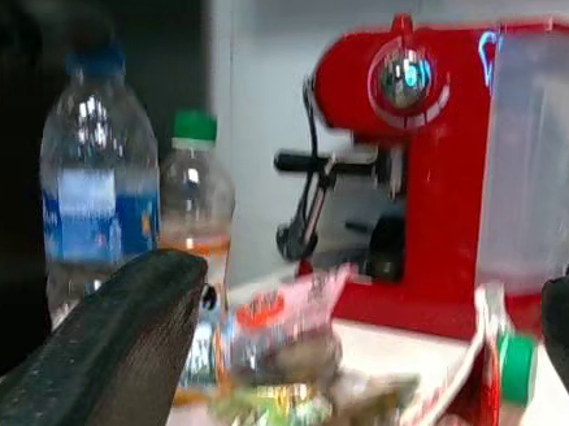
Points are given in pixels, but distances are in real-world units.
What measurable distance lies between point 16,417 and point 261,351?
7.57 inches

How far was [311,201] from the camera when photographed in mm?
534

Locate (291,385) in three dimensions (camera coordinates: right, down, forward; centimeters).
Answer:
(0.3, 8.1, 24.6)

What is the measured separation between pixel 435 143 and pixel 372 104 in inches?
2.80

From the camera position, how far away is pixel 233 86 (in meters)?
0.856

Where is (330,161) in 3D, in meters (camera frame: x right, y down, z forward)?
(0.046, -0.051, 0.529)

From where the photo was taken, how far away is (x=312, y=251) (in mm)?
549

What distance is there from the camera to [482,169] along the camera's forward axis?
17.19 inches

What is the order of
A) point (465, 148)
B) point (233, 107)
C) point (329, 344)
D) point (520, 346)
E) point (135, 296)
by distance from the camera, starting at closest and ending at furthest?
1. point (135, 296)
2. point (520, 346)
3. point (329, 344)
4. point (465, 148)
5. point (233, 107)

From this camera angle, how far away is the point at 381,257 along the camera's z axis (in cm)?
50.2

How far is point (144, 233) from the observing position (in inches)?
11.82

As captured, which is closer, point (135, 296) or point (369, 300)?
point (135, 296)

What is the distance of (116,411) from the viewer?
0.065 m

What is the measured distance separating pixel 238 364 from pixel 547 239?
306 mm

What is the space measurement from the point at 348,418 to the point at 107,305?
7.44 inches

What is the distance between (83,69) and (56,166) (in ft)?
0.181

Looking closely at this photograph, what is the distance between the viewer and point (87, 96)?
0.291 metres

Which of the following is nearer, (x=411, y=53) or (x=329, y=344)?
(x=329, y=344)

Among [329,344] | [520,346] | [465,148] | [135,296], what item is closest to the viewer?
[135,296]

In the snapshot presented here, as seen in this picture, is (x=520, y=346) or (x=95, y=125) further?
(x=95, y=125)

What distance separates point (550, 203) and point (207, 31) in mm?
604

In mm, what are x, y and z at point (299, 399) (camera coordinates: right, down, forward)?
(7, 86, 241)

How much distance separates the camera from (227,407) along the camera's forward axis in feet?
0.795
